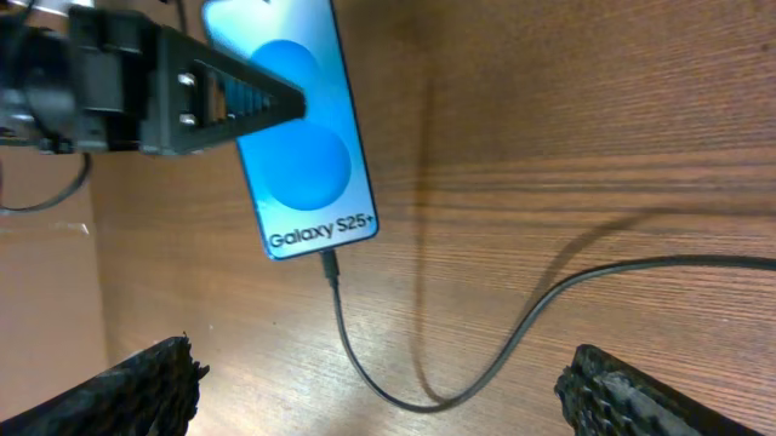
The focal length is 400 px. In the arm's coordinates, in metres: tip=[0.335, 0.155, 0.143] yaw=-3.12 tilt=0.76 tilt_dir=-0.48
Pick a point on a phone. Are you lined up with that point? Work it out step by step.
Phone: pixel (303, 156)
Where the gripper would land if lowered straight down: (566, 264)
Gap right in the picture ≈ -0.139 m
Gap up in the picture ≈ 0.059 m
Picture right, in the arm's axes = (cos(yaw), sin(yaw)) = (cos(-3.12), sin(-3.12)) = (-1.000, -0.022)
Picture up, in the arm's axes = (-sin(yaw), cos(yaw)) = (0.022, -1.000)
Move = gap right · picture right + gap up · picture up = -0.139 · (-1.000, -0.022) + 0.059 · (0.022, -1.000) = (0.140, -0.056) m
Target = tip + move = (0.335, 0.155) + (0.140, -0.056) = (0.475, 0.099) m
Distance to move = √(0.140² + (-0.056)²) = 0.151 m
Lined up (within 0.02 m)? 0.151 ≥ 0.02, so no
